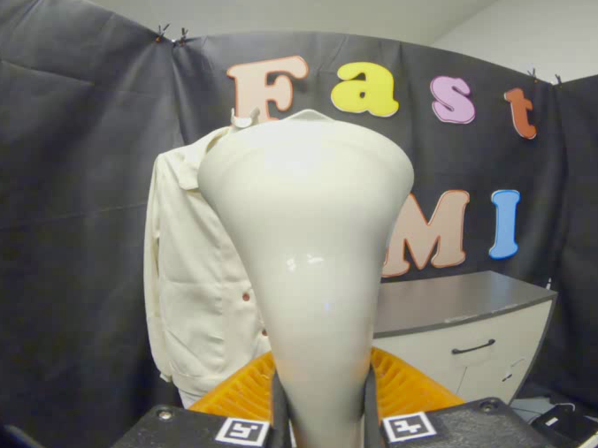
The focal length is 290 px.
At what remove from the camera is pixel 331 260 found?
0.322 feet

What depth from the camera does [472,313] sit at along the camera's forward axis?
1.616 feet

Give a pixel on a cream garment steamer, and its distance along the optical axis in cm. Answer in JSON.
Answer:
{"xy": [308, 246], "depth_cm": 9.8}

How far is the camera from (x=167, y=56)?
2.556 ft

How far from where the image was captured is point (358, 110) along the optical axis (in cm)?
85.3

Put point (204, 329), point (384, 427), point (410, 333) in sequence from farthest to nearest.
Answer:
point (204, 329), point (410, 333), point (384, 427)

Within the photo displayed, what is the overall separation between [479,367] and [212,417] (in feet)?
2.237

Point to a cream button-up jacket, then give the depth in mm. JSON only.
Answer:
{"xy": [194, 282], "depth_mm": 522}

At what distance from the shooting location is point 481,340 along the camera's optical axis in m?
0.482

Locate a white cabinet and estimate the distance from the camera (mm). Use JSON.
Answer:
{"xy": [471, 335], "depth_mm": 479}

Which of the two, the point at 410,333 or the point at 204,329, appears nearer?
the point at 410,333

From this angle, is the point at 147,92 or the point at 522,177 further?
the point at 522,177

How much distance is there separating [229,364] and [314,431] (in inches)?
18.82

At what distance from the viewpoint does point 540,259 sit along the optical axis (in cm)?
91.2

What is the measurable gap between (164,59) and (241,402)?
1093 millimetres

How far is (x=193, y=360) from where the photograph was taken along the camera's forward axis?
19.66 inches

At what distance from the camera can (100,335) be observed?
52.4 centimetres

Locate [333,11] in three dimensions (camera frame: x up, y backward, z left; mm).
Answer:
(1679, -1451, -184)

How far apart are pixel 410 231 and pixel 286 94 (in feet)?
2.129

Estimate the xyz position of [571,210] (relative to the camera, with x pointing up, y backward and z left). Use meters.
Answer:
(0.068, -0.853, -1.198)
